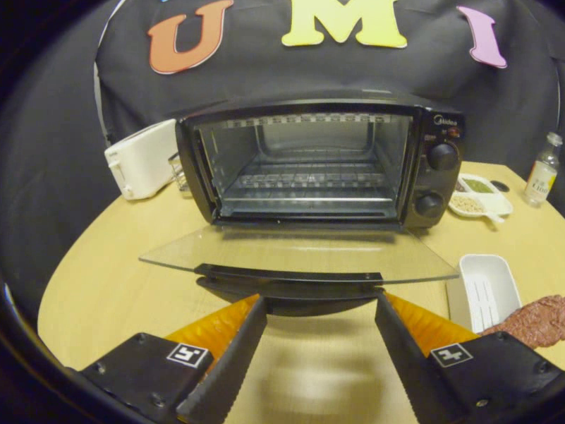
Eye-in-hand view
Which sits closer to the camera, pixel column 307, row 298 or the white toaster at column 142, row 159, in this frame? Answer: pixel column 307, row 298
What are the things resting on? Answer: A light wooden-looking table.
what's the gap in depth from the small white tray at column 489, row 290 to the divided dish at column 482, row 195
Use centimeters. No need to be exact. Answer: 14
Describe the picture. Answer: A gripper with orange and black fingers is in front of a black toaster oven with its glass door open, with a white appliance, dishes and a bottle around it on a table.
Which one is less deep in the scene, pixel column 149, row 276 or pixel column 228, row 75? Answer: pixel column 149, row 276
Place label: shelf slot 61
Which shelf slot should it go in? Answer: It should go in shelf slot 61.
